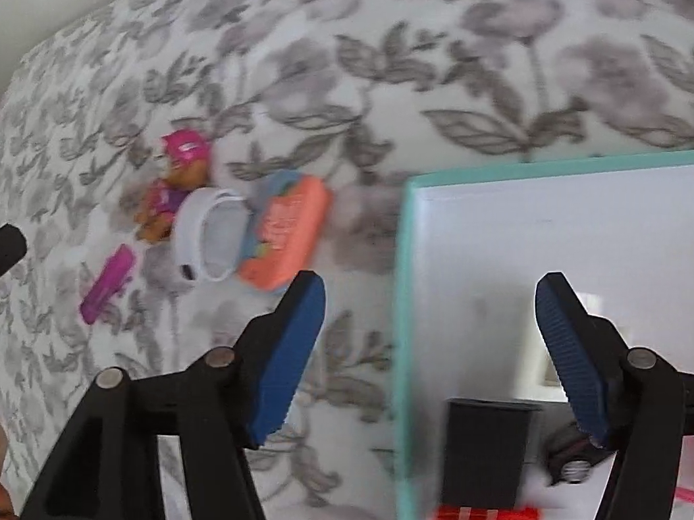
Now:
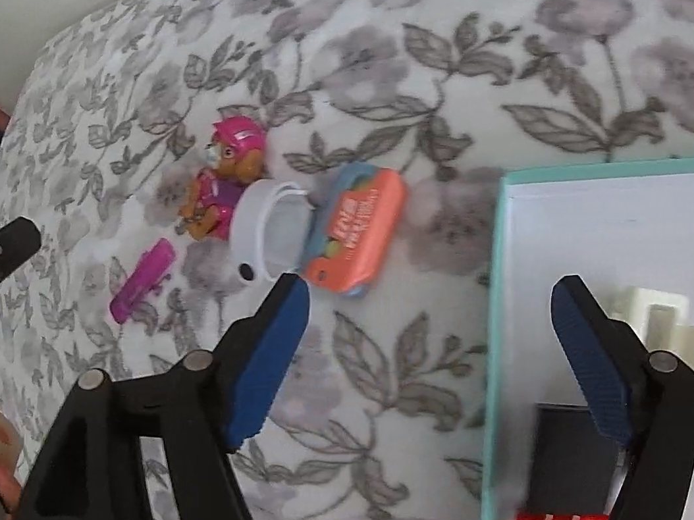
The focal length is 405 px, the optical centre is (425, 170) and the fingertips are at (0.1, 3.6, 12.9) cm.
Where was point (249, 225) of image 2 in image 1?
[189, 229]
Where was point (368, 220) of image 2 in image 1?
[294, 223]
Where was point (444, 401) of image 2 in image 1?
[367, 394]
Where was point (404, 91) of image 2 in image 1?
[333, 100]
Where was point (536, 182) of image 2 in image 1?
[448, 184]
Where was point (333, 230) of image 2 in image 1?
[262, 233]
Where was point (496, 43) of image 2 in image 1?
[421, 50]
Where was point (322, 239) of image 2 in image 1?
[253, 241]
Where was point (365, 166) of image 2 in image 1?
[292, 173]
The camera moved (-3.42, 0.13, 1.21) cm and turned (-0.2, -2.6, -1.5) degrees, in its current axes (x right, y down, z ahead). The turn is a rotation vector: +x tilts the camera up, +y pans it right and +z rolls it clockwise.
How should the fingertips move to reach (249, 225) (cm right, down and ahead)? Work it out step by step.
In image 1: (189, 229)
Lens distortion: too large to triangulate
Estimated depth ≈ 18.7 cm
Right of the camera ≈ -8.8 cm
Down from the camera ≈ 2.7 cm
Offset = (right, down, depth) - fingertips = (-8.8, 2.7, 18.7) - (0.1, 3.6, 12.9) = (-8.9, -0.9, 5.8) cm
Between the fingers? no
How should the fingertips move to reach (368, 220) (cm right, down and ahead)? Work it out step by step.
In image 1: (294, 223)
Lens distortion: too large to triangulate
Estimated depth ≈ 20.1 cm
Right of the camera = (x - centre x) * depth / focal length = (368 - 425) * 20.1 / 405 = -2.8 cm
Down from the camera = (y - centre y) * depth / focal length = (220 - 170) * 20.1 / 405 = 2.5 cm
Offset = (right, down, depth) - fingertips = (-2.8, 2.5, 20.1) - (0.1, 3.6, 12.9) = (-2.9, -1.1, 7.2) cm
Between the fingers? no
